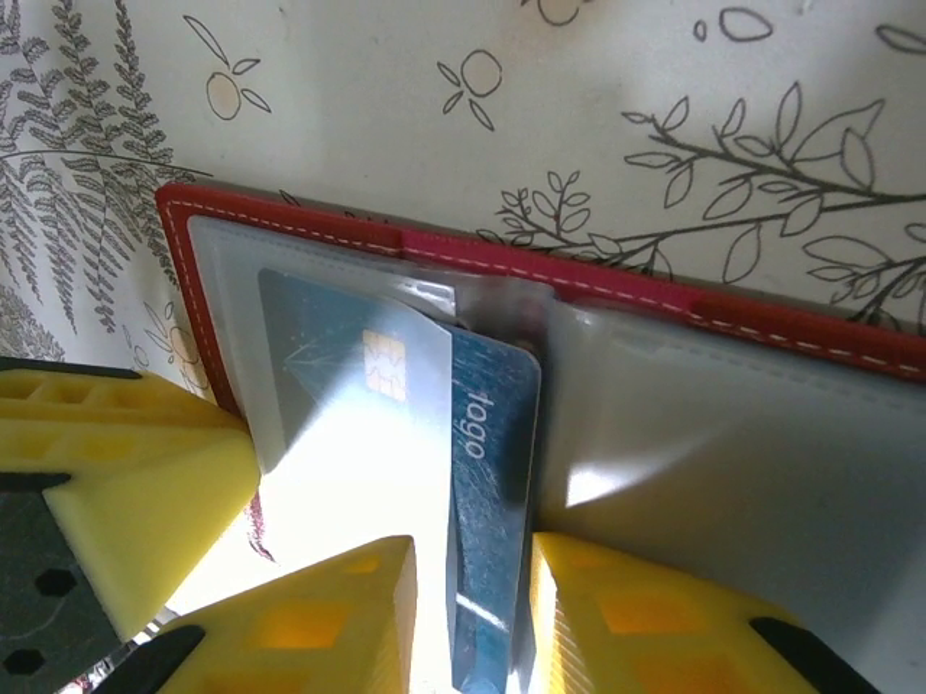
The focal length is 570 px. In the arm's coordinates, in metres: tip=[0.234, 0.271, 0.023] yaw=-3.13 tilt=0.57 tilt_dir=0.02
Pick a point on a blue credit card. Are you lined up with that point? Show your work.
Blue credit card: pixel (492, 434)
Spot straight below the gripper: (490, 541)
Error right in the image ≈ 0.001 m
Error up in the image ≈ 0.023 m
Image right, in the arm's axes = (cos(yaw), sin(yaw)) = (cos(-3.13), sin(-3.13)) = (-1.000, -0.012)
Image up, in the arm's axes = (-sin(yaw), cos(yaw)) = (0.012, -1.000)
Move = error right * image right + error up * image up = 0.001 * (-1.000, -0.012) + 0.023 * (0.012, -1.000) = (-0.001, -0.023) m
Target = tip + move = (0.234, 0.271) + (-0.001, -0.023) = (0.233, 0.248) m
Length of the move = sqrt((-0.001)^2 + (-0.023)^2) = 0.023 m
Lined up (within 0.02 m)? 0.023 >= 0.02, so no
